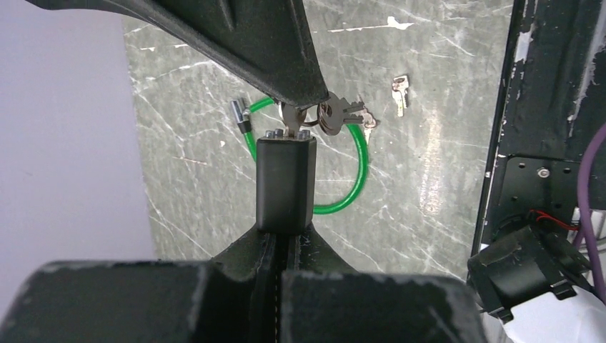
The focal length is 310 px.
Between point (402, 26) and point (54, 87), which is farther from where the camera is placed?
point (54, 87)

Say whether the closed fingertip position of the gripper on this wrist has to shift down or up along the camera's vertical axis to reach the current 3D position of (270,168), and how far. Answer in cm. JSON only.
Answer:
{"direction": "up", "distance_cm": 1.9}

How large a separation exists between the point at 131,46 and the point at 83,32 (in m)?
0.08

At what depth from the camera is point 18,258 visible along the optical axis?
56.4cm

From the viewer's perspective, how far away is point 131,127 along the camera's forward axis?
707 millimetres

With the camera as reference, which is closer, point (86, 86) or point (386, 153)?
point (386, 153)

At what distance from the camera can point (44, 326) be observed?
31mm

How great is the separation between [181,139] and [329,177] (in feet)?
1.13

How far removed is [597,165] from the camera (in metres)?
0.32

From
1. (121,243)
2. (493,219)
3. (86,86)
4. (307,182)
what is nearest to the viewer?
(307,182)

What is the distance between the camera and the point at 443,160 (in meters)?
0.40

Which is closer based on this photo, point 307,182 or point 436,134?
point 307,182

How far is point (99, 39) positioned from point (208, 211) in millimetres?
416

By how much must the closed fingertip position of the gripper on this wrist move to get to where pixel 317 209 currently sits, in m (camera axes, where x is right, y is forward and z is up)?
(0.031, 0.354, -0.040)

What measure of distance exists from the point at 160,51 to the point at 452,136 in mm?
561

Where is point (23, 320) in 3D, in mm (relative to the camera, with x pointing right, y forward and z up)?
(-28, 31, -15)

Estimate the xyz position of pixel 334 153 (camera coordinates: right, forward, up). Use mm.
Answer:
(49, 473, 31)

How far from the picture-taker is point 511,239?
0.27 m

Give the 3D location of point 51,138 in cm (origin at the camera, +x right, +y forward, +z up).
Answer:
(-47.7, 58.0, 6.7)

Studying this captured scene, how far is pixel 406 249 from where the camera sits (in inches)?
17.70

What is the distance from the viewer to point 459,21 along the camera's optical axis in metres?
0.35

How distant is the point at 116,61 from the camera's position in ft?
2.17

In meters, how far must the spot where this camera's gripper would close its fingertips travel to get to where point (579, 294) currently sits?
0.24

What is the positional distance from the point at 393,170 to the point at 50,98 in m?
0.63

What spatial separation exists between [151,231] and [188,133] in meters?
0.31

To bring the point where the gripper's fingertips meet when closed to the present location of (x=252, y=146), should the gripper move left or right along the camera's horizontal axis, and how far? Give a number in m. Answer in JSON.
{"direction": "left", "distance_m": 0.081}

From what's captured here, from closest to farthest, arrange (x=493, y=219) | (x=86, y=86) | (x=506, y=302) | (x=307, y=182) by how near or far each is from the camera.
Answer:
1. (x=307, y=182)
2. (x=506, y=302)
3. (x=493, y=219)
4. (x=86, y=86)
